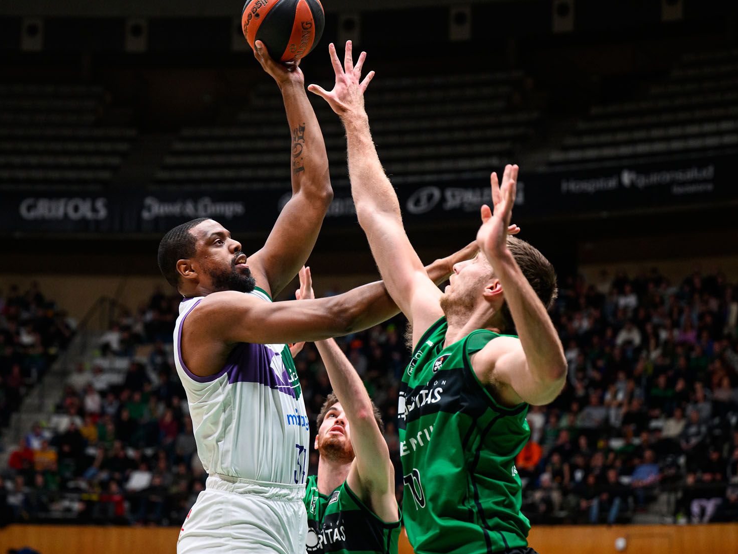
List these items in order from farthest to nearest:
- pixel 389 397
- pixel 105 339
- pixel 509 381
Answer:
pixel 105 339, pixel 389 397, pixel 509 381

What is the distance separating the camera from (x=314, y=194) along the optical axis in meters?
5.35

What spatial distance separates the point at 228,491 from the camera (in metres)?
4.64

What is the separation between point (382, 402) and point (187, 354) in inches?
629

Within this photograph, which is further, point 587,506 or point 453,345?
point 587,506

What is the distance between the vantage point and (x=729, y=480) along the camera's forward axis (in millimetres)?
15945

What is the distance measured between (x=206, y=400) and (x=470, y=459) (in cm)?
136

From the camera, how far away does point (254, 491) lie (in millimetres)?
4636

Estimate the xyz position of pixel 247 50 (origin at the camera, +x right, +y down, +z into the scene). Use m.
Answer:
(-2.99, -5.57, 27.93)

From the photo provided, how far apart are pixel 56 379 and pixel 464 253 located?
20.9 metres

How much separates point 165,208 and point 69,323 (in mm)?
3456

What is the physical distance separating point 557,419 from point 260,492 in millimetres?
14733

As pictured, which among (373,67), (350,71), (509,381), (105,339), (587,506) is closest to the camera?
(509,381)

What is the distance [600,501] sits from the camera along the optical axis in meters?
16.7

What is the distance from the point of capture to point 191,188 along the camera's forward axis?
2546cm

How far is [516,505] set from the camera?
391 cm

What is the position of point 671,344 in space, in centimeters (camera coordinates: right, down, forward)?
(515, 115, 1954)

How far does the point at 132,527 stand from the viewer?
19.1 metres

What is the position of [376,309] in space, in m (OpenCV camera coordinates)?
(0.03, 0.13, 4.51)

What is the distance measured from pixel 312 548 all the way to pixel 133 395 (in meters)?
16.7

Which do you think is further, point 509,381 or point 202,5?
point 202,5

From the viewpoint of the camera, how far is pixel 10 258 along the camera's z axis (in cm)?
2777

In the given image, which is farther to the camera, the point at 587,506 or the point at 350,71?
the point at 587,506
